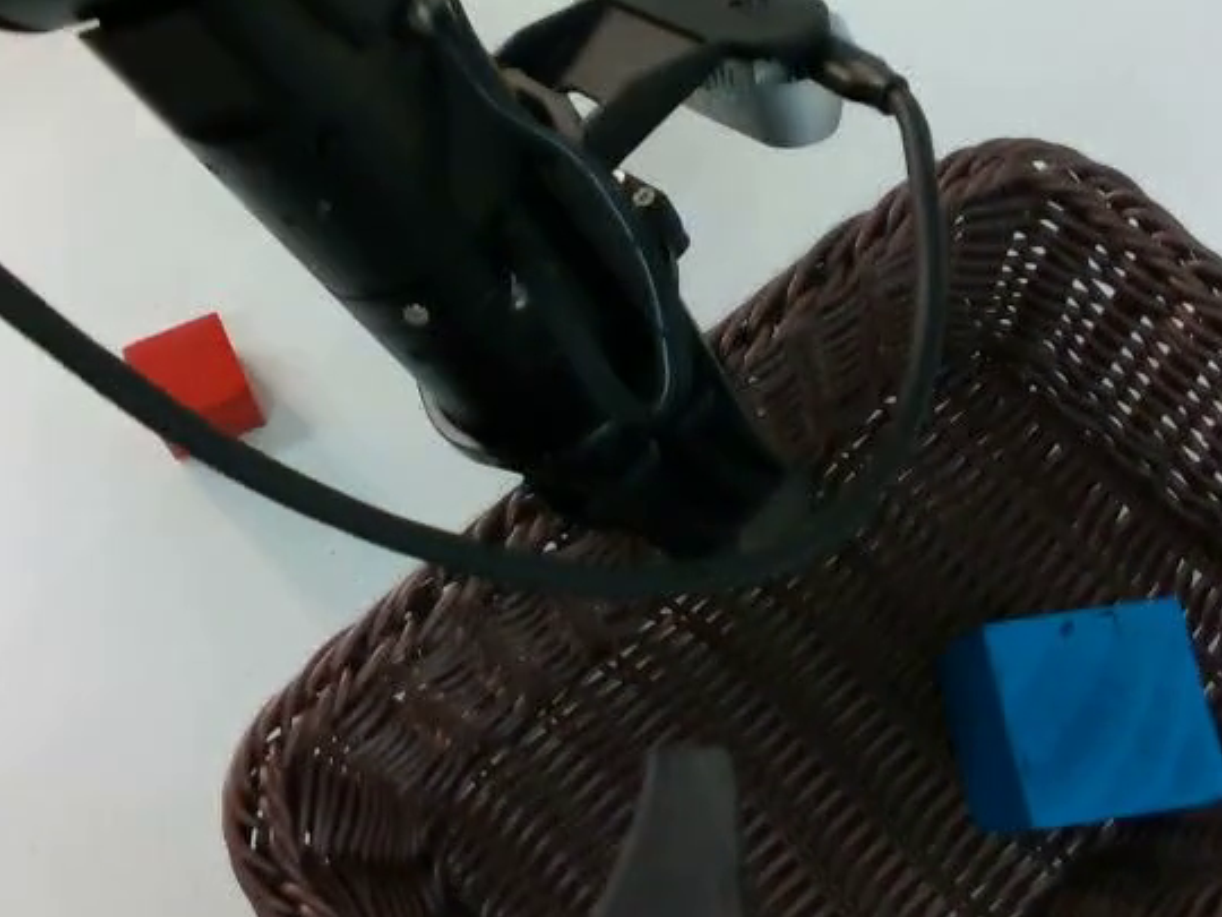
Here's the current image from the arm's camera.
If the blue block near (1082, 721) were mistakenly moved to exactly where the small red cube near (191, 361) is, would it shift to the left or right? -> Left.
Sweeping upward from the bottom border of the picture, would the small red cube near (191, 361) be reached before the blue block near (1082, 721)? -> No.
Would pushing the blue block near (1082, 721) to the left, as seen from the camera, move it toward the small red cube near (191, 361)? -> Yes.
